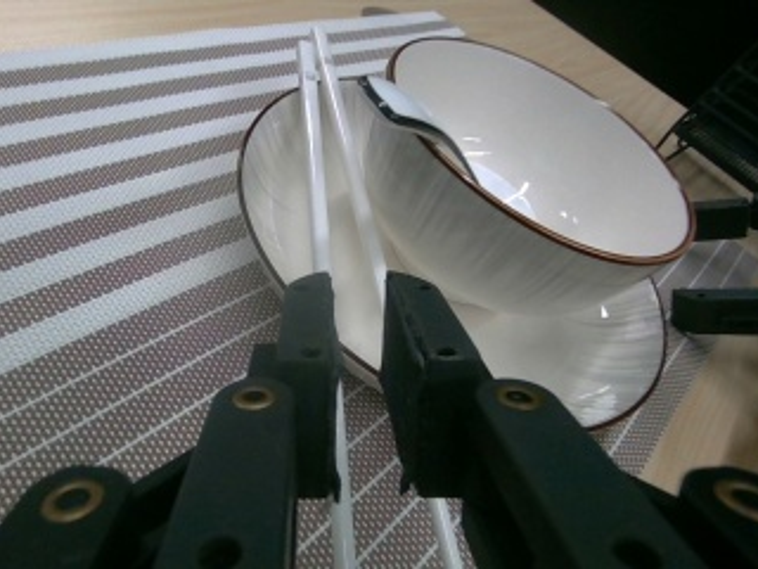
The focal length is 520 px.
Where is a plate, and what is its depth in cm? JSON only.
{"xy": [588, 352], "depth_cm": 20.6}
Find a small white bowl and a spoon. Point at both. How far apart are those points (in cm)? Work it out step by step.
Small white bowl: at (536, 240), depth ≈ 13.8 cm
Spoon: at (401, 107), depth ≈ 12.5 cm
Gap across the image ≈ 5.0 cm
Depth gap = 13.8 - 12.5 = 1.3 cm
Straight-line distance = √(gap across the image² + depth gap²) = √(5.0² + 1.3²) = 5.2 cm
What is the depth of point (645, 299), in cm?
21.2
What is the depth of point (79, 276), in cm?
17.1
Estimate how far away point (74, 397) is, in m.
0.147
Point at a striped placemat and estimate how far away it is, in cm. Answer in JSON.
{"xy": [41, 297], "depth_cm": 16.2}
